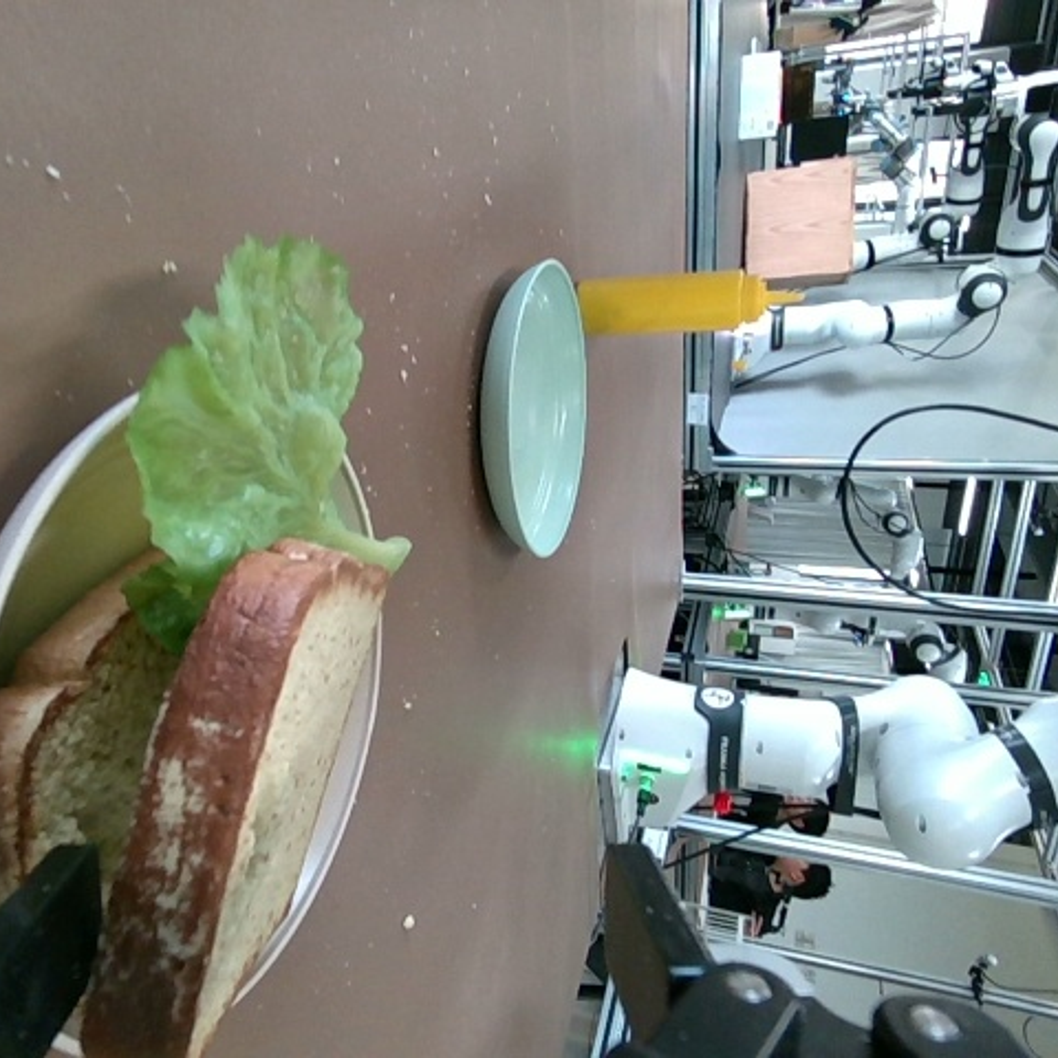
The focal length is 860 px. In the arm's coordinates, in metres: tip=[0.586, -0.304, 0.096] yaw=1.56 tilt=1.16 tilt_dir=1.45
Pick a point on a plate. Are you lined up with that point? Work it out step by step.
Plate: pixel (69, 534)
Going straight down, the gripper lands at: (262, 839)
Gap right in the image ≈ 0.028 m, ignoring height (the point only appears left of the landing spot because of the viewpoint)
Gap up in the image ≈ 0.053 m
Image right, in the arm's axes = (cos(yaw), sin(yaw)) = (cos(1.56), sin(1.56)) = (0.011, 1.000)
Image up, in the arm's axes = (-sin(yaw), cos(yaw)) = (-1.000, 0.011)
Move = gap right × image right + gap up × image up = 0.028 × (0.011, 1.000) + 0.053 × (-1.000, 0.011) = (-0.053, 0.029) m
Target = tip + move = (0.586, -0.304) + (-0.053, 0.029) = (0.533, -0.275) m
Distance to move = √((-0.053)² + 0.029²) = 0.060 m
Lined up (within 0.02 m)? 0.060 ≥ 0.02, so no
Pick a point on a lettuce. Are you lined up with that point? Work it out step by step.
Lettuce: pixel (247, 406)
Going straight down, the gripper lands at: (262, 839)
Gap right in the image ≈ 0.042 m
Gap up in the image ≈ 0.084 m
Image right, in the arm's axes = (cos(yaw), sin(yaw)) = (cos(1.56), sin(1.56)) = (0.011, 1.000)
Image up, in the arm's axes = (-sin(yaw), cos(yaw)) = (-1.000, 0.011)
Move = gap right × image right + gap up × image up = 0.042 × (0.011, 1.000) + 0.084 × (-1.000, 0.011) = (-0.084, 0.043) m
Target = tip + move = (0.586, -0.304) + (-0.084, 0.043) = (0.502, -0.261) m
Distance to move = √((-0.084)² + 0.043²) = 0.094 m
Lined up (within 0.02 m)? 0.094 ≥ 0.02, so no
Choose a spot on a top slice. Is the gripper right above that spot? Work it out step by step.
Top slice: pixel (239, 772)
Going straight down, the gripper lands at: (262, 839)
Gap right in the image ≈ -0.014 m
Gap up in the image ≈ 0.022 m
Image right, in the arm's axes = (cos(yaw), sin(yaw)) = (cos(1.56), sin(1.56)) = (0.011, 1.000)
Image up, in the arm's axes = (-sin(yaw), cos(yaw)) = (-1.000, 0.011)
Move = gap right × image right + gap up × image up = -0.014 × (0.011, 1.000) + 0.022 × (-1.000, 0.011) = (-0.022, -0.014) m
Target = tip + move = (0.586, -0.304) + (-0.022, -0.014) = (0.564, -0.318) m
Distance to move = √((-0.022)² + (-0.014)²) = 0.026 m
Lined up (within 0.02 m)? 0.026 ≥ 0.02, so no
